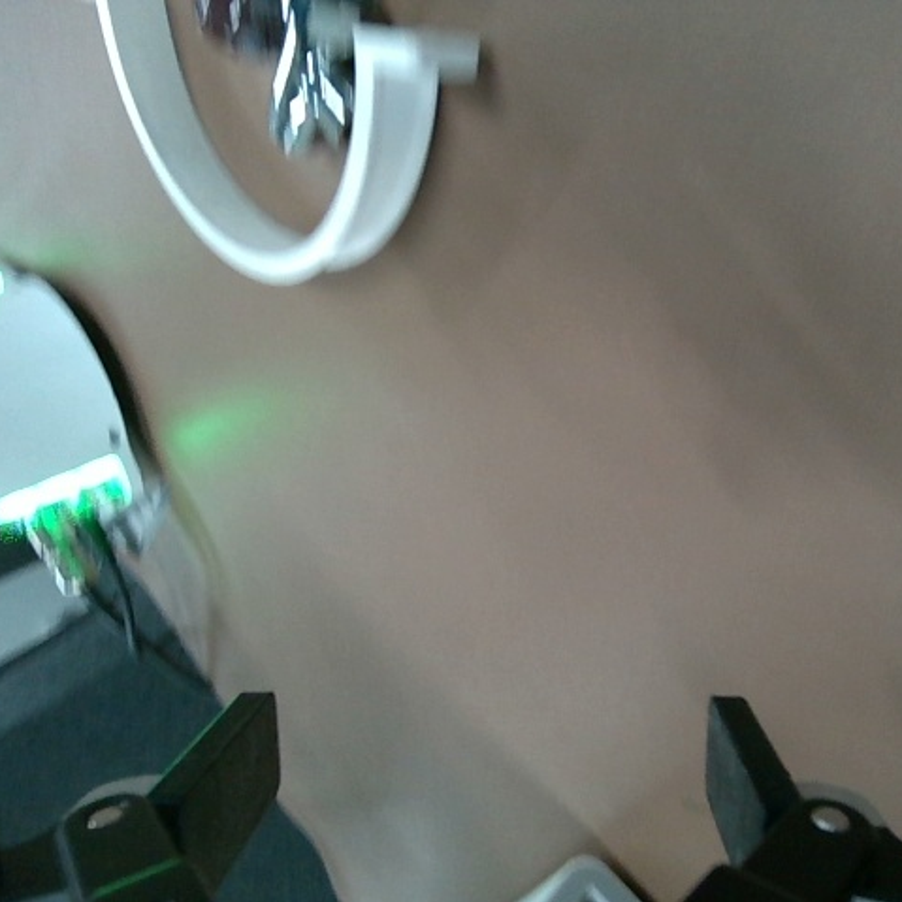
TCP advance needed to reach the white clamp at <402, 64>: 42 millimeters.
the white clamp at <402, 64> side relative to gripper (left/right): Left.
